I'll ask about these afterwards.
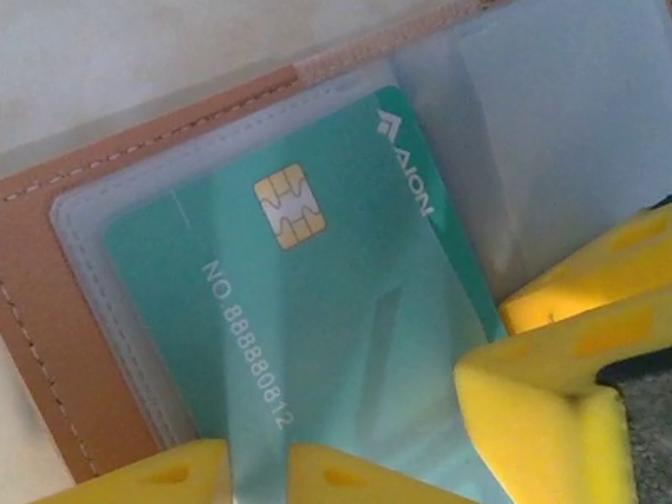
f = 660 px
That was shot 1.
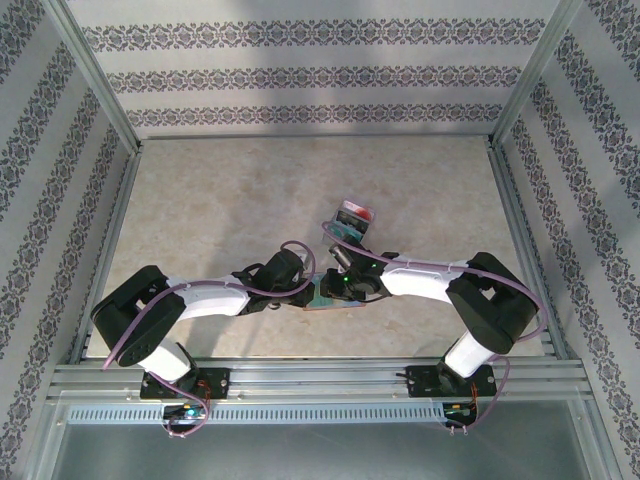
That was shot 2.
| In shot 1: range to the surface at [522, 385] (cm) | 8.5 |
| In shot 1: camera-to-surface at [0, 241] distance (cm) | 8.4 |
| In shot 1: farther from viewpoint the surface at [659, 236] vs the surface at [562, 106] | surface at [562, 106] |
